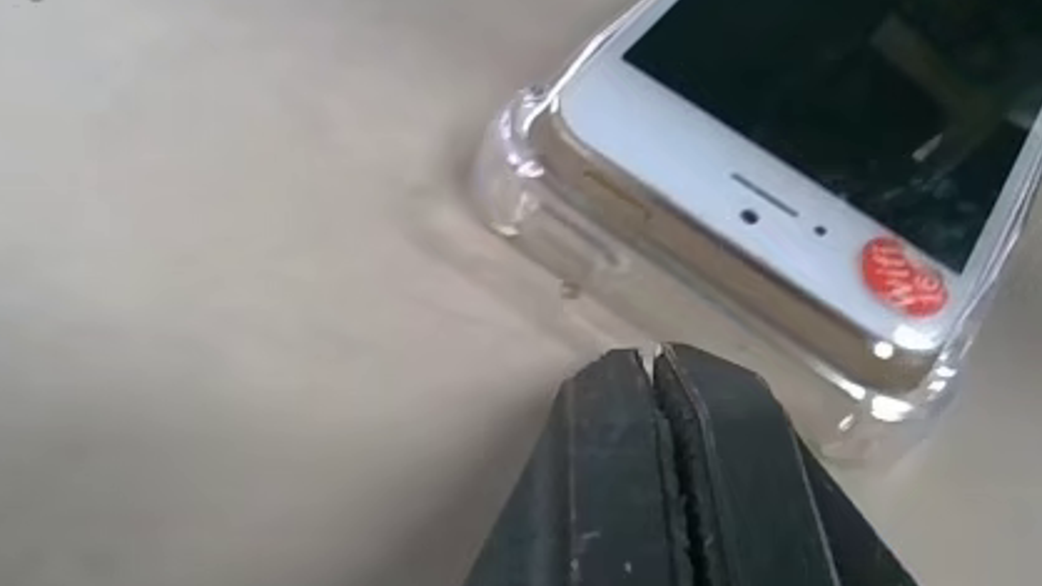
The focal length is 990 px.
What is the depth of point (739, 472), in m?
0.074
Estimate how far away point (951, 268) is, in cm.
11.8
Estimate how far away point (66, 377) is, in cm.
8.8
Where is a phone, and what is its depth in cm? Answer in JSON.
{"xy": [821, 115], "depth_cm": 12.9}
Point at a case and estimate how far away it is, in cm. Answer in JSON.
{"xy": [848, 420], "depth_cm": 11.0}
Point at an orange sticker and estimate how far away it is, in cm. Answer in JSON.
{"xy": [908, 288], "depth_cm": 11.5}
